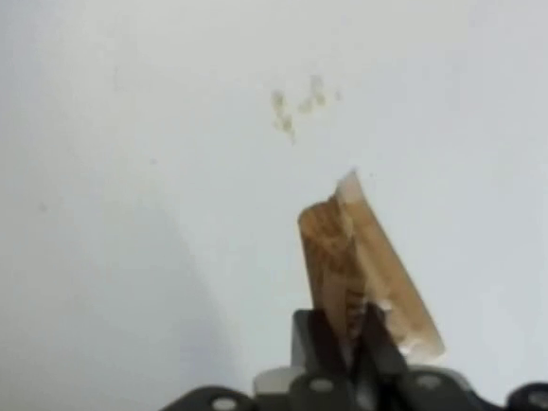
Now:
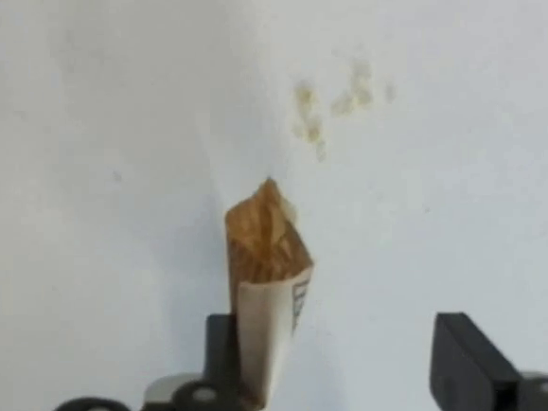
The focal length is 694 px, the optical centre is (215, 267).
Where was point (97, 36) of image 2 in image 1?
[135, 68]
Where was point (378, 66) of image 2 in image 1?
[328, 78]
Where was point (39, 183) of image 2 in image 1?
[101, 167]
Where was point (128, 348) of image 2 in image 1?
[168, 278]
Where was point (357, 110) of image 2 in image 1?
[316, 108]
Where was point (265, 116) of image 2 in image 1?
[252, 115]
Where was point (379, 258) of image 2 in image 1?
hidden
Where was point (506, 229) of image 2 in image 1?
[429, 186]
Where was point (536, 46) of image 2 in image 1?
[438, 59]
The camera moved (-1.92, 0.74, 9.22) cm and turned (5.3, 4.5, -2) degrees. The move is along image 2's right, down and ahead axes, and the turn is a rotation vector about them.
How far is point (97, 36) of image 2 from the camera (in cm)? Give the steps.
Match in image 1: (135, 68)
Lens distortion: small
Without the rotation = (135, 68) rotated by (-5.3, -4.5, 2) degrees = (87, 130)
Disparity in y = 130 - 36 = 94 px
Pixels from centre = 130 - 267 = -137 px
Depth = (focal length · move down - pixels from centre · move ahead) / disparity = (694 · 0.74 - (-137) · 9.22) / 94 = (513.56 - (-1263.14)) / 94 = 1776.7 / 94 = 18.9 cm
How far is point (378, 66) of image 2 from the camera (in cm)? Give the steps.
Match in image 1: (328, 78)
Lens distortion: small
Without the rotation = (328, 78) rotated by (-5.3, -4.5, 2) degrees = (276, 150)
Disparity in x = 276 - 378 = -102 px
Pixels from centre = 276 - 215 = 61 px
Depth = (focal length · move right - pixels from centre · move ahead) / disparity = (694 · (-1.92) - 61 · 9.22) / (-102) = (-1332.48 - 562.42) / (-102) = -1894.9 / (-102) = 18.6 cm
